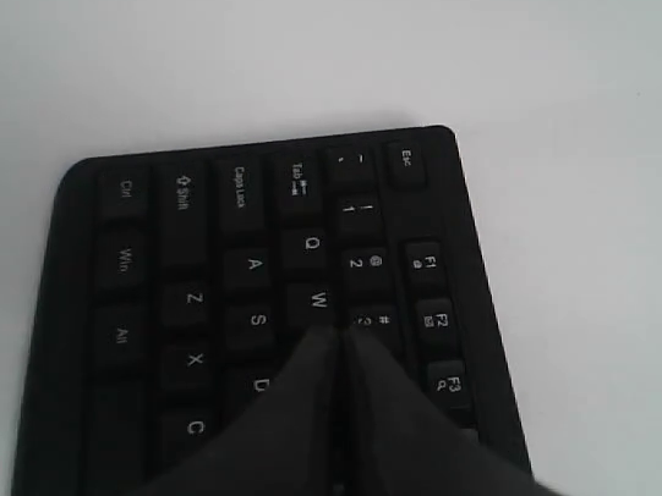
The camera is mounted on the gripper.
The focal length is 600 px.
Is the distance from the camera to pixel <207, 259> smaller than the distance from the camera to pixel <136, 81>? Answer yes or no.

Yes

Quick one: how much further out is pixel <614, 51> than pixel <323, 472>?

7.3 in

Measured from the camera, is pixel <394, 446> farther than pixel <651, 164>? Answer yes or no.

No

